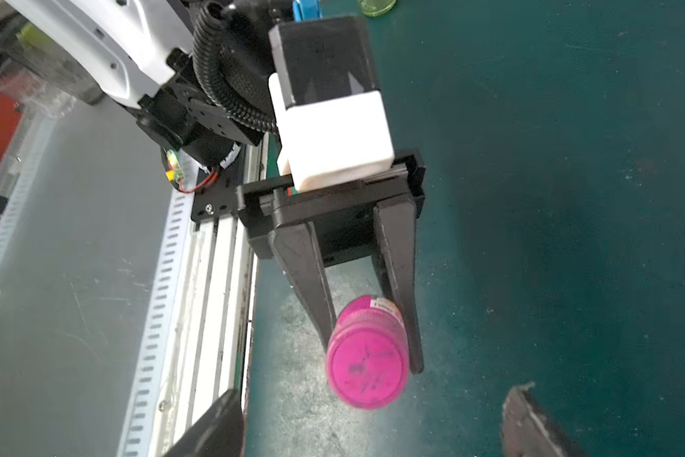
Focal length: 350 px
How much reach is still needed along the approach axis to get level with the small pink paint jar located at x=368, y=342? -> Around 0.037 meters forward.
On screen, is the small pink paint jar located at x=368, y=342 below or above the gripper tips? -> In the image, the small pink paint jar located at x=368, y=342 is above the gripper tips.
